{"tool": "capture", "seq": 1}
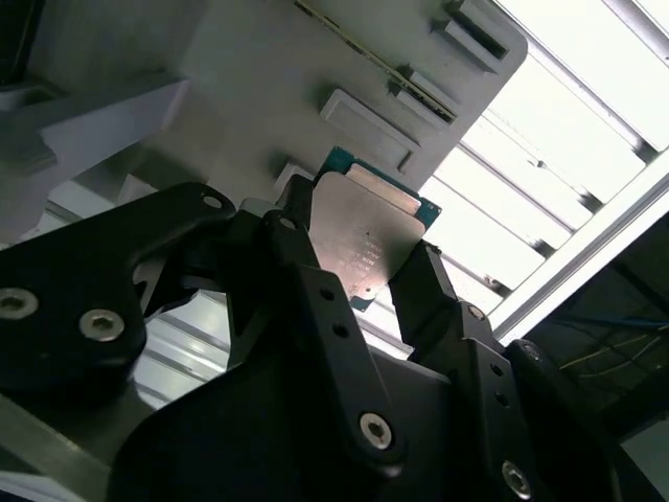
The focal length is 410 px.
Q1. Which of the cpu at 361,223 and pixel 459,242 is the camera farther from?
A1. pixel 459,242

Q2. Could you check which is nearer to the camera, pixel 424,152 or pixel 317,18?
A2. pixel 317,18

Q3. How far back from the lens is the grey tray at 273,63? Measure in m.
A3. 0.215 metres

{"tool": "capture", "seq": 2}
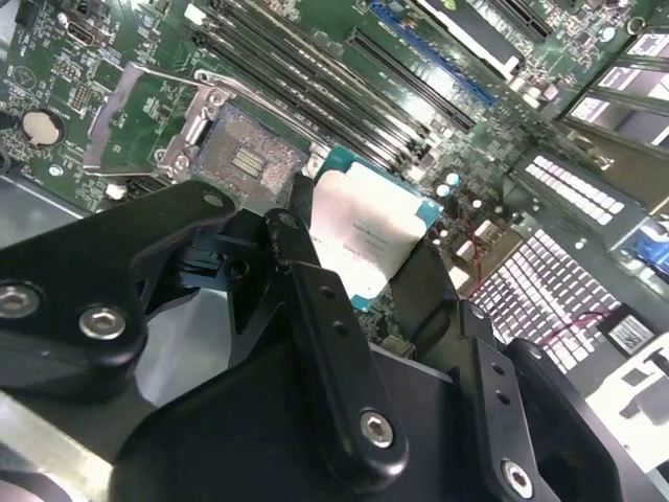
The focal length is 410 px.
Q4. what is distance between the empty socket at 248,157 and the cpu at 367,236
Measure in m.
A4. 0.140 metres

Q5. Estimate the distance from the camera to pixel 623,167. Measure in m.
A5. 0.190 metres

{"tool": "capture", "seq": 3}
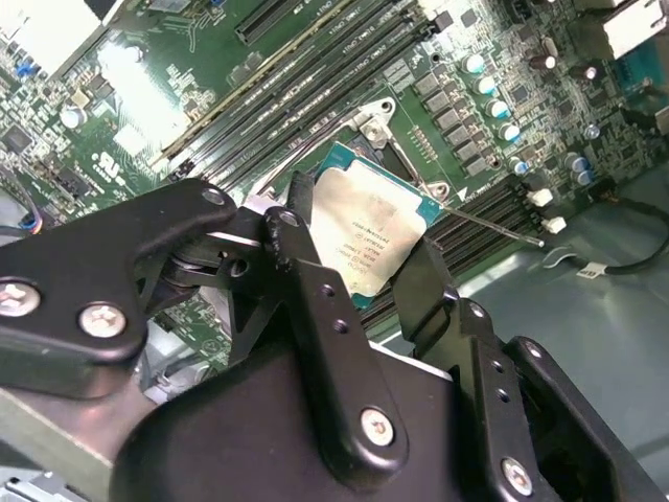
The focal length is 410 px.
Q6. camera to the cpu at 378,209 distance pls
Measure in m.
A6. 0.143 metres

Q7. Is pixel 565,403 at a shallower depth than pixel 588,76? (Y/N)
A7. Y

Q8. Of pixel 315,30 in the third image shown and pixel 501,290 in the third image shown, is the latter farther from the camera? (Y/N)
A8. Y

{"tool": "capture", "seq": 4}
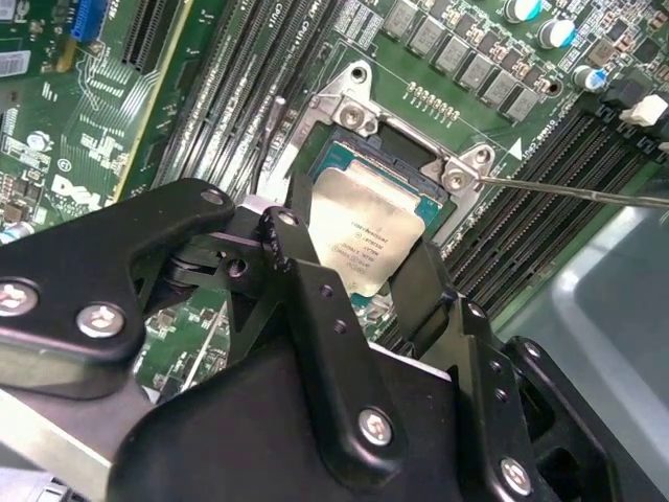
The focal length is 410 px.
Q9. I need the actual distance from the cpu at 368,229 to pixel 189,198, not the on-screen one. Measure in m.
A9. 0.067 metres

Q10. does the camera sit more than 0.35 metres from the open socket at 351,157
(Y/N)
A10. N

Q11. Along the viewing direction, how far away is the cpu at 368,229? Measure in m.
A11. 0.146 metres

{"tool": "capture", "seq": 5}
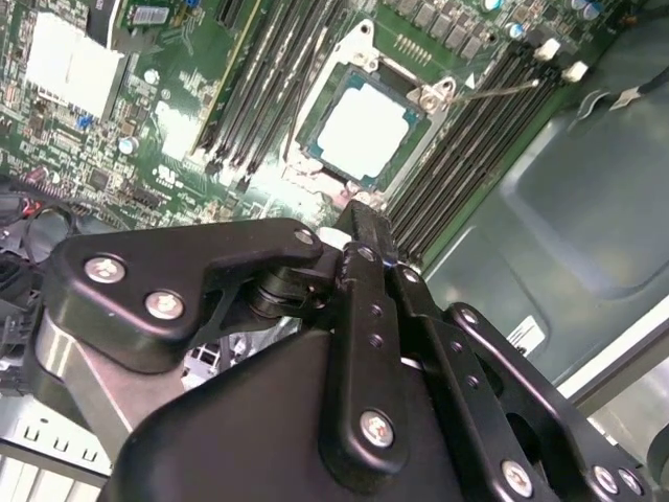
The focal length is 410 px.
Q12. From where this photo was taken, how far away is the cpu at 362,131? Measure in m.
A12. 0.242 metres

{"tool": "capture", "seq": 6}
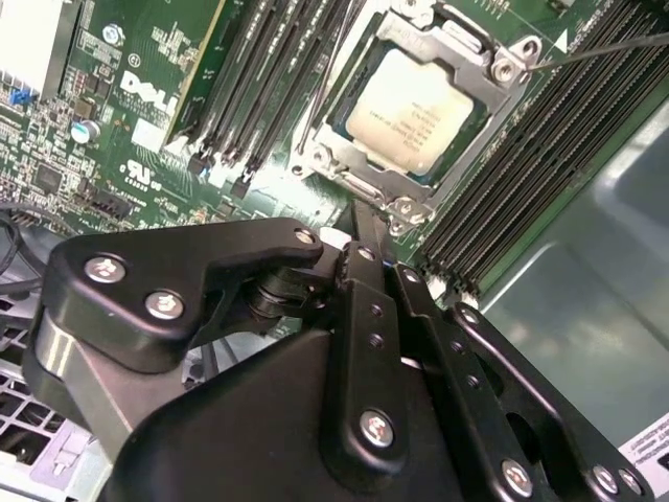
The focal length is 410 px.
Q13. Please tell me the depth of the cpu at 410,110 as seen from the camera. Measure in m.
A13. 0.173 metres

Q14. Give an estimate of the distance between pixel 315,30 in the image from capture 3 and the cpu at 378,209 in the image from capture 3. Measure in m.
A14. 0.105 metres

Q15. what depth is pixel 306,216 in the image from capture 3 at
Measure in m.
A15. 0.121 metres

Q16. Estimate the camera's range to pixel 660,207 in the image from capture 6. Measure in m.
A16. 0.157 metres

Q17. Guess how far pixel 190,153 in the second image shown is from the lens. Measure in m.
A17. 0.256 metres

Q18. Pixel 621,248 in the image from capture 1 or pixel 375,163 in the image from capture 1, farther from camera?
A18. pixel 621,248 in the image from capture 1

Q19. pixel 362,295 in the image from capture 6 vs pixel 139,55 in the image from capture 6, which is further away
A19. pixel 139,55 in the image from capture 6

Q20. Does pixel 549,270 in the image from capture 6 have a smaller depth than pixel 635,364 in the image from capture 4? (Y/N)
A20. N

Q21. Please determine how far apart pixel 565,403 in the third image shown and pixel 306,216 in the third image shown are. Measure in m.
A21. 0.081 metres

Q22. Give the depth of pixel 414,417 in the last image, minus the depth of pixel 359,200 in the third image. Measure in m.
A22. -0.063 metres

